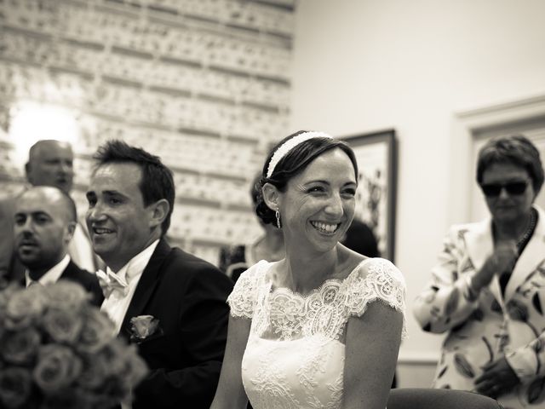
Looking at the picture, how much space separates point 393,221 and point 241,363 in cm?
351

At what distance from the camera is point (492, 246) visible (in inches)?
156

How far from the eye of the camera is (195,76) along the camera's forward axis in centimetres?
732

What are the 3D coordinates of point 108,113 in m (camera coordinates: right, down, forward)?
(-1.29, -0.72, 6.91)

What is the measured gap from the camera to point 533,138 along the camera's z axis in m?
5.52

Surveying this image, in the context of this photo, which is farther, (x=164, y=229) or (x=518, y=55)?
(x=518, y=55)

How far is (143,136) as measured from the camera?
7.06 meters

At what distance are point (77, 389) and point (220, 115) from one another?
5.96m

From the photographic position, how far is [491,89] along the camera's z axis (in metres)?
5.77

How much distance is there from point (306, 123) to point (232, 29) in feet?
3.37

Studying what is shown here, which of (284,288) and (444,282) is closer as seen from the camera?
(284,288)

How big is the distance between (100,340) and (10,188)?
5.06 meters

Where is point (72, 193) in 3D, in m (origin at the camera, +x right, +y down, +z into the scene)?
(-1.52, -0.08, 6.70)

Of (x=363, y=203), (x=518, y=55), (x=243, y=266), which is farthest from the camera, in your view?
(x=363, y=203)

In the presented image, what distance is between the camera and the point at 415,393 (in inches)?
109

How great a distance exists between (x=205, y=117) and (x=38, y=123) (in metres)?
1.44

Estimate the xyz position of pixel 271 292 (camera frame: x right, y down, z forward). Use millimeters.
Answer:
(-5, 317, 3152)

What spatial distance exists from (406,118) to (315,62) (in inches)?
52.8

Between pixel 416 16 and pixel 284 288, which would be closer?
pixel 284 288

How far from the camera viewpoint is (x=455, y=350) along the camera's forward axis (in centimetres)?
394

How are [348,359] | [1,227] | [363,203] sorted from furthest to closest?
[363,203] > [1,227] > [348,359]

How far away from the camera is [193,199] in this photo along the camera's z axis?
723 centimetres

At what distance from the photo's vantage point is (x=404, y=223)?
636 centimetres
